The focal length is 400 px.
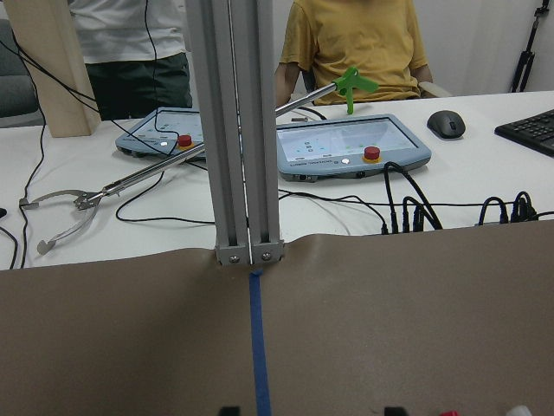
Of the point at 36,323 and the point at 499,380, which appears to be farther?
the point at 36,323

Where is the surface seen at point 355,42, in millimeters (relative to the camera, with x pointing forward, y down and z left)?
(1527, -626, -299)

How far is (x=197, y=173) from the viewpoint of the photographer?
2.618ft

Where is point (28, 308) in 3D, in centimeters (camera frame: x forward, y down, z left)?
(37.4, 9.6, 23.4)

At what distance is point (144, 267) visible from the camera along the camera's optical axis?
41.6 centimetres

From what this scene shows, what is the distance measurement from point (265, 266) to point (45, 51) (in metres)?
0.774

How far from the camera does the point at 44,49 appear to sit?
85.8cm

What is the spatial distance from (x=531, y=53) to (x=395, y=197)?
185.7cm

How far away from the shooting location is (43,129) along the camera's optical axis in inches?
39.39

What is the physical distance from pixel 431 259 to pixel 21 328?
0.396m

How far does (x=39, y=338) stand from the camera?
1.133ft

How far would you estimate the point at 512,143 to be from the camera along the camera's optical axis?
86.0cm

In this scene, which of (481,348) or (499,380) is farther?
(481,348)

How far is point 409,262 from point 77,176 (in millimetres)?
673

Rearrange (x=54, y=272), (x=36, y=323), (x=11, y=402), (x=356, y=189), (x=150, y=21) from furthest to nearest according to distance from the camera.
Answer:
(x=150, y=21) > (x=356, y=189) > (x=54, y=272) > (x=36, y=323) > (x=11, y=402)

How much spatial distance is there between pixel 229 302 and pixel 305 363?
93 millimetres

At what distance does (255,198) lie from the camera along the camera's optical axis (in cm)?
37.3

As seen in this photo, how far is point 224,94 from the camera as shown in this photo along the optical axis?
0.322 m

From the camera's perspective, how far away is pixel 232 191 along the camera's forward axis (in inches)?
14.50

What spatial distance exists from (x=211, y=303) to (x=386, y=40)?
1.449m

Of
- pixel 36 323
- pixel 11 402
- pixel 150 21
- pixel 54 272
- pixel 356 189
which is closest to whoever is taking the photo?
pixel 11 402

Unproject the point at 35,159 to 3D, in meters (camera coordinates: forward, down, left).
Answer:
(0.868, -0.103, 0.527)

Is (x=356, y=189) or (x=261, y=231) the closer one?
(x=261, y=231)
